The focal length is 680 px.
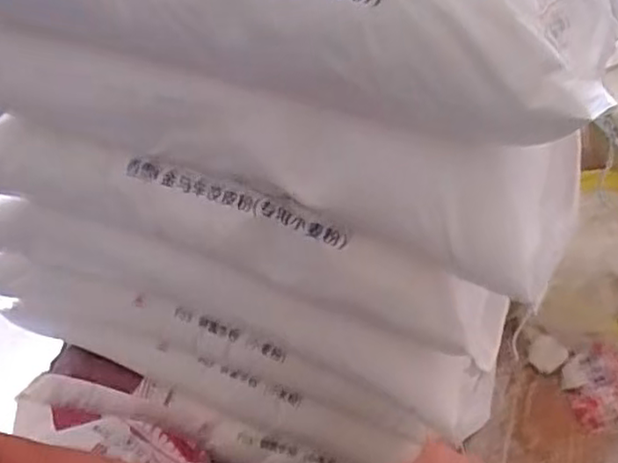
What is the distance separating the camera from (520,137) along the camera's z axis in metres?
0.567

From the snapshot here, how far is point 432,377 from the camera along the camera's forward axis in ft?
2.562

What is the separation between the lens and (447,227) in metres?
0.632

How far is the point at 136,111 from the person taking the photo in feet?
2.302

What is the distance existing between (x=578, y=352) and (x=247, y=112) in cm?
67.2

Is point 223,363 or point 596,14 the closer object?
point 596,14

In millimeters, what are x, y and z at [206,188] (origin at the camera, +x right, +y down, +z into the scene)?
(-113, -48, 749)

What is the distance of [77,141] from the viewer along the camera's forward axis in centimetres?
77.8

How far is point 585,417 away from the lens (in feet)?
3.254

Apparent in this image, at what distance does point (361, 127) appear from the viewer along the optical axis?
2.026 ft

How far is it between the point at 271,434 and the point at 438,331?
44.0 centimetres

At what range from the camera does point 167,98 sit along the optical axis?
2.220 feet

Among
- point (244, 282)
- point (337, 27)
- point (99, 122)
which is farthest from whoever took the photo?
point (244, 282)

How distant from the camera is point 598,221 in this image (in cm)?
105.4

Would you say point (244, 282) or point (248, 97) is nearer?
point (248, 97)

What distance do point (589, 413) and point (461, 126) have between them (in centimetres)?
61.7

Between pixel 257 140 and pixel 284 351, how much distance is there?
1.083 feet

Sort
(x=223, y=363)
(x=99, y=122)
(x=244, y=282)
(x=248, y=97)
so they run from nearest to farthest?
(x=248, y=97), (x=99, y=122), (x=244, y=282), (x=223, y=363)

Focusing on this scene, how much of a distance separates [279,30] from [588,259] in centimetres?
68.2

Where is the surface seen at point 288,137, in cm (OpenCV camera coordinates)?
(-2.0, -9.2, 66.0)

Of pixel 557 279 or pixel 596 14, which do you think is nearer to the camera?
pixel 596 14

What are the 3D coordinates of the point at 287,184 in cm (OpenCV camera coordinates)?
(-2.2, -4.9, 69.6)

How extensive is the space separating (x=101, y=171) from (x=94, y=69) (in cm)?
12.7
